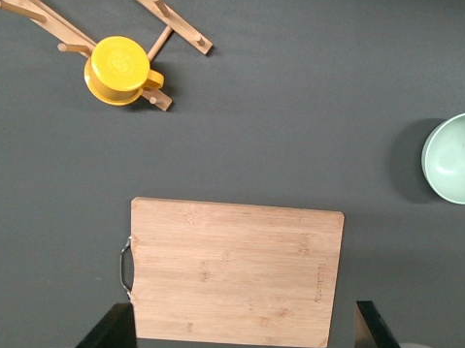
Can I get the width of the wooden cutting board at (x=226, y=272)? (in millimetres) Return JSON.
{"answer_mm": 325}
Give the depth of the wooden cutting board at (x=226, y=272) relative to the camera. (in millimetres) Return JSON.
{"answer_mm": 605}
